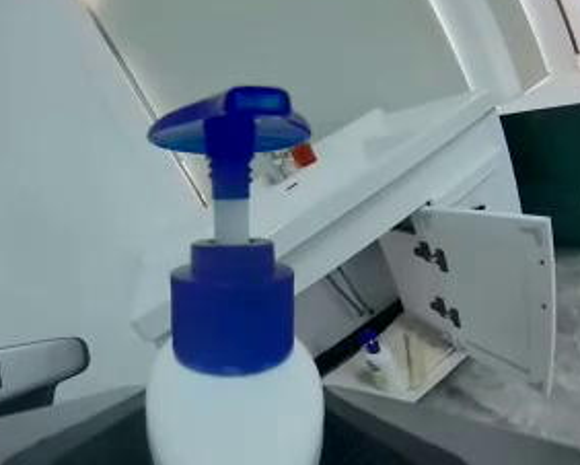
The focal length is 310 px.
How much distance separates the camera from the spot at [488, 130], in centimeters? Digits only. 75.3
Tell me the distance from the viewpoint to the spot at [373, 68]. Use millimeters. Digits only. 1311
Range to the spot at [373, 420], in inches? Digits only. 3.0
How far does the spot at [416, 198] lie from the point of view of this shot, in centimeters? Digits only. 68.0
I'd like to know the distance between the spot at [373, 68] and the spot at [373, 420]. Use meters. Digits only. 1.507
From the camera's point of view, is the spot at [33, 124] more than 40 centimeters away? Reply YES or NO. YES.
